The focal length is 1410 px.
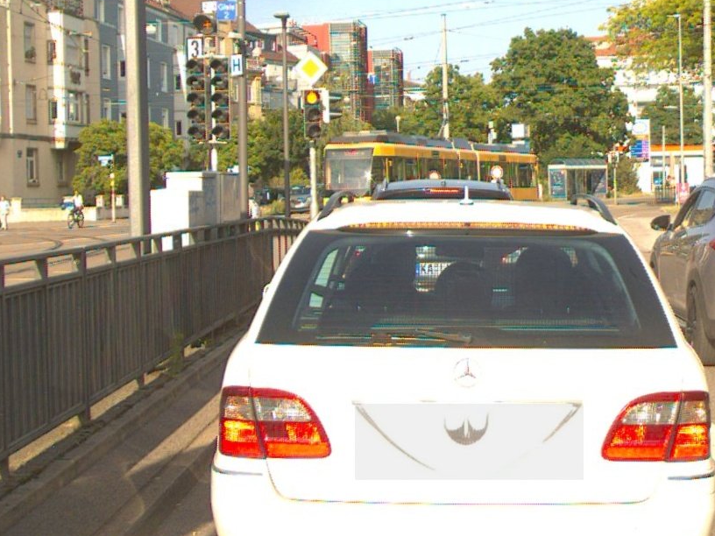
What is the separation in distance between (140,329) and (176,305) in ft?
3.88

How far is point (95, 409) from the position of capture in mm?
8051

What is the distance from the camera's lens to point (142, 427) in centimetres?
847

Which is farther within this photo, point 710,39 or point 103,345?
point 710,39

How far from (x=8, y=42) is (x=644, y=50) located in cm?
3448

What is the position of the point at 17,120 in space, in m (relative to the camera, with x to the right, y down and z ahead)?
(-18.56, -7.78, 79.47)

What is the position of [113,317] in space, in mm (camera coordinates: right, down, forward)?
(-1445, 278, 8619)

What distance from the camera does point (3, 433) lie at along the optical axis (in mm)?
6493

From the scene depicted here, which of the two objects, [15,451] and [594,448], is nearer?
[594,448]

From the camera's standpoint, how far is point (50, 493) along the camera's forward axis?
6.51m

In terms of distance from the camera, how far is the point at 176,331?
10489 mm

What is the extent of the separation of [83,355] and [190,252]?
129 inches

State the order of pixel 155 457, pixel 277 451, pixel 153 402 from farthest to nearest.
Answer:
pixel 153 402 → pixel 155 457 → pixel 277 451

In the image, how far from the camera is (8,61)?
78.6 meters

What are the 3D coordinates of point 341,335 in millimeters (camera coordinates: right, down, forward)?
(-49, 203, 4512)

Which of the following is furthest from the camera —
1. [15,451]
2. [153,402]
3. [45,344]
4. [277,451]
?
[153,402]

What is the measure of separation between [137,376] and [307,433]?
488 centimetres

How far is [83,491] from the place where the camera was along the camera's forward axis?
6.83 metres

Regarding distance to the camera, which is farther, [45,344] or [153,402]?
[153,402]

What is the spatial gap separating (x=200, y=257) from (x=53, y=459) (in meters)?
4.64

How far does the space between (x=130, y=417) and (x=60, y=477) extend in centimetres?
172

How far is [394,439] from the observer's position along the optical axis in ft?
14.3

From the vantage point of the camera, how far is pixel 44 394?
23.5ft
